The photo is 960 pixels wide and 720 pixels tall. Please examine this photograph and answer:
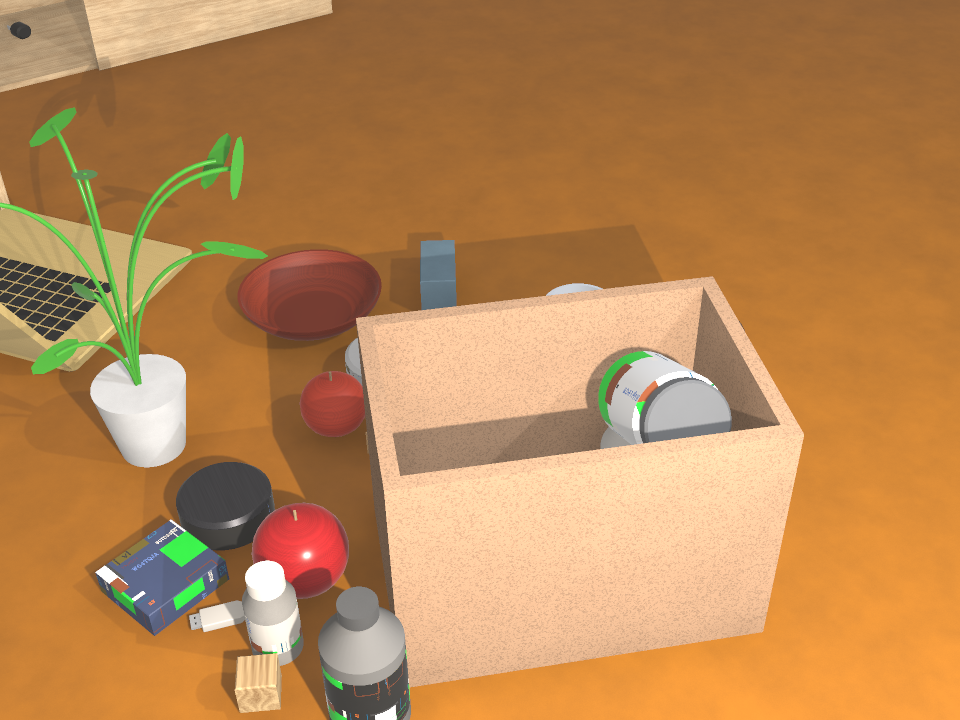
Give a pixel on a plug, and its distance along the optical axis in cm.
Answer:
(218, 616), 100.1 cm

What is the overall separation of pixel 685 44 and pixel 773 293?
0.670 metres

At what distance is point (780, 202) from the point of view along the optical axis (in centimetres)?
151.4

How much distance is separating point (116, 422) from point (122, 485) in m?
0.067

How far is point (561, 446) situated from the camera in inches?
42.56

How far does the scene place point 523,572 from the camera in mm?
892

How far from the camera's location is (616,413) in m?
0.949

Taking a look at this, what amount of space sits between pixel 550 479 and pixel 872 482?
0.431m

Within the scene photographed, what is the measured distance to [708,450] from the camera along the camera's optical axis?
846 mm

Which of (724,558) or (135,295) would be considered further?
(135,295)

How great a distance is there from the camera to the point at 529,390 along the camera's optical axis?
1033 mm

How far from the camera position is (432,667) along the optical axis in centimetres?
94.3

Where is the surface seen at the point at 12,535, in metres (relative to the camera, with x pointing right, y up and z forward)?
(-0.423, -0.159, 1.088)

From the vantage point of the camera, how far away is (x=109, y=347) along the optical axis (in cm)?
107.8

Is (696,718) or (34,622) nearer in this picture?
(696,718)

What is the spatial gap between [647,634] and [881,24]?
1.332m

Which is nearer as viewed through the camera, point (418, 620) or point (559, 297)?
point (418, 620)

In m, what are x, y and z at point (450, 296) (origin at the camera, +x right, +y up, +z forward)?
(-0.032, 0.070, 1.324)

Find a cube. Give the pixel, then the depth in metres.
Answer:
(258, 683), 0.921 metres
